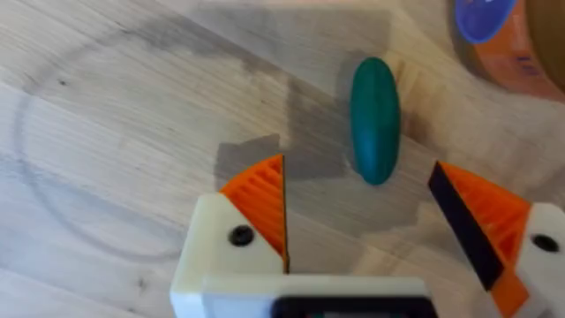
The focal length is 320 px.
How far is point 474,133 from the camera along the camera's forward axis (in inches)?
9.84

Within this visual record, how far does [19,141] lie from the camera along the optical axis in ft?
0.726

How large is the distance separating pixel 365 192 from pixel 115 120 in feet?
0.632

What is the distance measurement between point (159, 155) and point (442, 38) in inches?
8.63

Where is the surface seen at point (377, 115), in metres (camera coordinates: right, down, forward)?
(0.063, -0.030, 0.209)

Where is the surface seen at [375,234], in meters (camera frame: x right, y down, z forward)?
(0.079, 0.060, 0.266)

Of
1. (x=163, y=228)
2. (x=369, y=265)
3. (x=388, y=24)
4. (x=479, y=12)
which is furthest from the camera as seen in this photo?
(x=369, y=265)

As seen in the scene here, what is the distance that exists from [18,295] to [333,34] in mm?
309

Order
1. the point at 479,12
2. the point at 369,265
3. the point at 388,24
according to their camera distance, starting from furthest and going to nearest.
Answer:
the point at 369,265, the point at 388,24, the point at 479,12

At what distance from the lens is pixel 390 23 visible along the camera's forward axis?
223mm

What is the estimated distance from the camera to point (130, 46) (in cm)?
21.2

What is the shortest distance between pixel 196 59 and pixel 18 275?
21.4 centimetres

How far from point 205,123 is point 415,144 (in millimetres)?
159

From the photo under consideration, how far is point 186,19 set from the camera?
0.211 meters

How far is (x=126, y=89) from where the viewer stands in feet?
0.718

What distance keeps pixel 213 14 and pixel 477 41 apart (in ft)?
0.556

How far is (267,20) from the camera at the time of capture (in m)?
0.216

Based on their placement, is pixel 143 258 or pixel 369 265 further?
pixel 369 265

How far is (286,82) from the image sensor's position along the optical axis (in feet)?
0.745

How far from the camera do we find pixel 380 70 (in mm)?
207

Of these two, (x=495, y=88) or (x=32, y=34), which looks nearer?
(x=32, y=34)

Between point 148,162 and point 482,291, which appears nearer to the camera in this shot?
point 148,162

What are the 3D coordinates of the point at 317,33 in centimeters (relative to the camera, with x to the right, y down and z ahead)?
(2.6, -8.8, 22.0)
